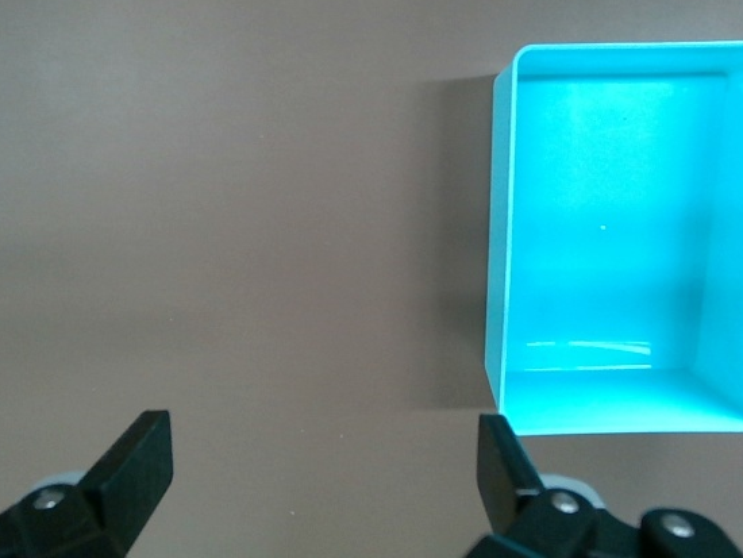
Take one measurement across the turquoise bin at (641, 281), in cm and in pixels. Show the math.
Physical size ~ 32.0 cm
Edge pixels: (638, 43), (638, 431)
Apparent size = 431 - 43 = 388 px
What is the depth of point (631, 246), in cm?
51.7
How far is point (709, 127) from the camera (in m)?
0.49
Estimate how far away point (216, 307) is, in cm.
53.4
